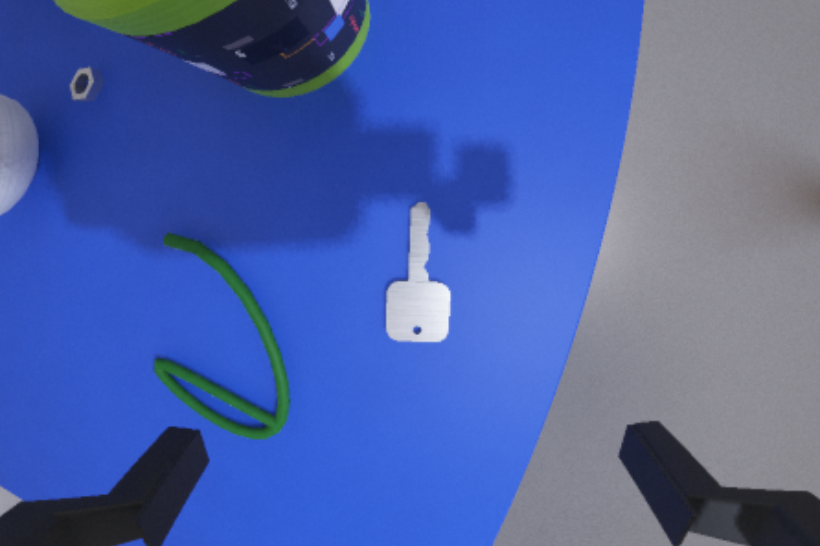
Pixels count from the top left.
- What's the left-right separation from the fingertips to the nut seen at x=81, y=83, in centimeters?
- It's 16.7 centimeters left.
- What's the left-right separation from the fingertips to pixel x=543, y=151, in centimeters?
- It's 5.5 centimeters right.
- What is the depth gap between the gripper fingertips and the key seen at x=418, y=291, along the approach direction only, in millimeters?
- Approx. 100 millimeters.
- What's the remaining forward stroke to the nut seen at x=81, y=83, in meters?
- About 0.105 meters along the axis.
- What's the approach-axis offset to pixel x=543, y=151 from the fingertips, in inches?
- Pixel x=543, y=151 is 4.1 inches ahead.
